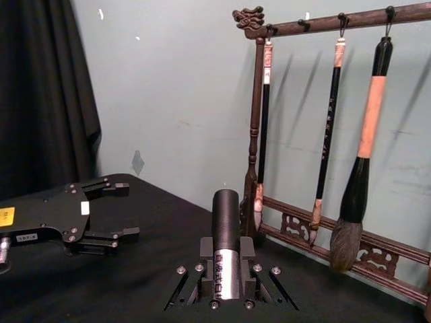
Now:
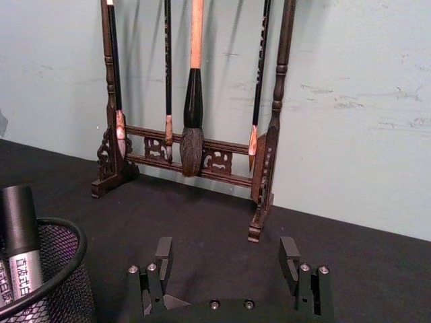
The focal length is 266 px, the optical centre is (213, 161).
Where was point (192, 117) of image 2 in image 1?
[354, 211]
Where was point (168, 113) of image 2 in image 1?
[318, 197]
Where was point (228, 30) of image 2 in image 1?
[401, 106]
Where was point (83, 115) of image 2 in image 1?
[212, 169]
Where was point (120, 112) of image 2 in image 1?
[261, 185]
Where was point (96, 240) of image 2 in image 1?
out of view
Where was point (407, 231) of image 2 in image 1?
out of view
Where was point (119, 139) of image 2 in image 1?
[256, 211]
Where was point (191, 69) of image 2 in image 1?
[358, 158]
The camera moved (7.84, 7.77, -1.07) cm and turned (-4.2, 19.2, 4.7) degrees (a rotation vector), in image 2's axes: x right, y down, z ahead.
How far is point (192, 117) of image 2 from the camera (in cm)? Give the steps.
Same point in image 1: (354, 211)
Lens distortion: small
Corrected for the turn = (354, 211) rotated by (4.2, -19.2, -4.7) degrees = (255, 180)
Disparity in x = 255 - 192 = 63 px
Pixels from centre = 255 - 213 = 42 px
Depth = (focal length * move right - pixels from centre * move ahead) / disparity = (266 * 7.84 - 42 * (-1.07)) / 63 = (2085.44 - (-44.94)) / 63 = 2130.38 / 63 = 33.8 cm
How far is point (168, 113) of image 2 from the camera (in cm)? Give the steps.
Same point in image 1: (318, 197)
Lens distortion: small
Corrected for the turn = (318, 197) rotated by (4.2, -19.2, -4.7) degrees = (225, 171)
Disparity in y = 171 - 113 = 58 px
Pixels from centre = 171 - 161 = 10 px
Depth = (focal length * move down - pixels from centre * move ahead) / disparity = (266 * 7.77 - 10 * (-1.07)) / 58 = (2066.82 - (-10.7)) / 58 = 2077.52 / 58 = 35.8 cm
